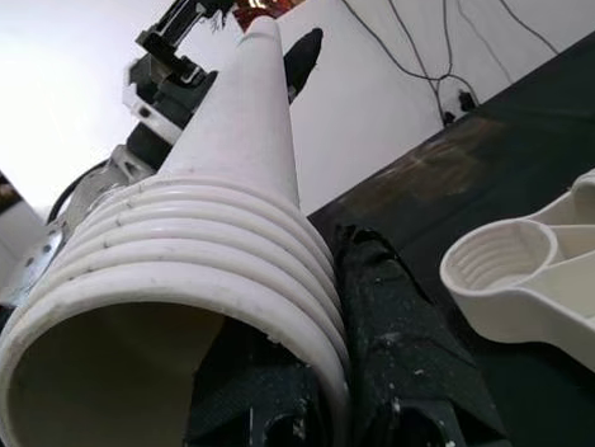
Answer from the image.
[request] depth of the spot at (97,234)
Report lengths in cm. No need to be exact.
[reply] 7 cm
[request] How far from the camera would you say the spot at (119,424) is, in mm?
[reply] 83 mm
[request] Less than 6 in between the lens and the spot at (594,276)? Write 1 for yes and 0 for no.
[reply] 0
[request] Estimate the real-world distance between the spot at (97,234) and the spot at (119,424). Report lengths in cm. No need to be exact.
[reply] 3 cm
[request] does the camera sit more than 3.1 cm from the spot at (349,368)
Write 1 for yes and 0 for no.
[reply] 1
